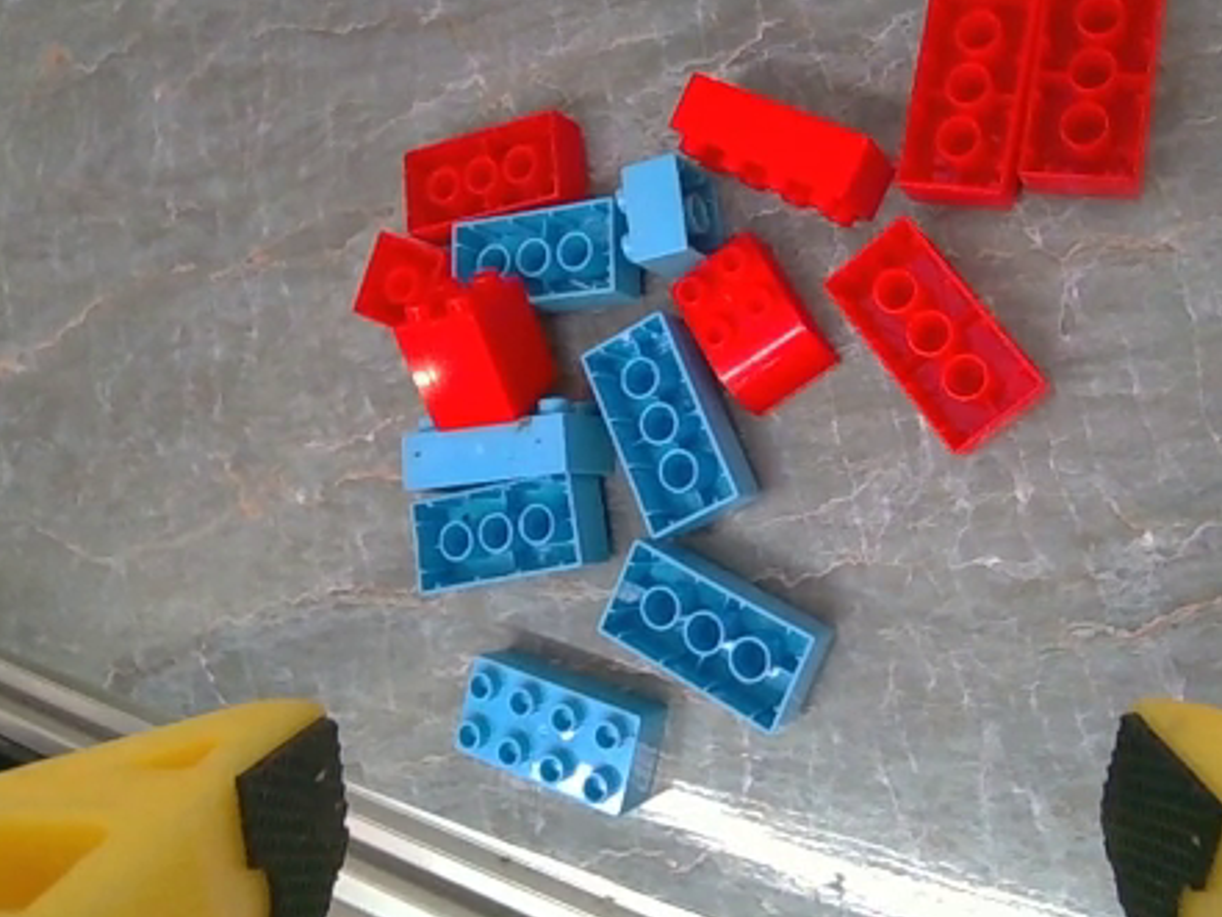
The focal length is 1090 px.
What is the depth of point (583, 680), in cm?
35.0
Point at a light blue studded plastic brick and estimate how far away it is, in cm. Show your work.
Pixel: (647, 375)
Opposite edges: (617, 444), (722, 400)
Span in pixels = √((722 − 617)² + (444 − 400)²) = 114 px
Physical span ≈ 3.6 cm
Distance from the camera = focal length × physical span ÷ span in pixels = 1090 × 3.6 ÷ 114 = 34.4 cm
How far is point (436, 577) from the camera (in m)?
0.364
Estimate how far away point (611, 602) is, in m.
0.332
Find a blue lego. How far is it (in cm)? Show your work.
Pixel: (561, 729)
Opposite edges: (465, 698), (655, 765)
Span in pixels = √((655 − 465)² + (765 − 698)²) = 201 px
Physical span ≈ 6.7 cm
Distance from the camera = focal length × physical span ÷ span in pixels = 1090 × 6.7 ÷ 201 = 36.3 cm
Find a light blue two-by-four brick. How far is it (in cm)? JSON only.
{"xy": [569, 259], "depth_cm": 36.2}
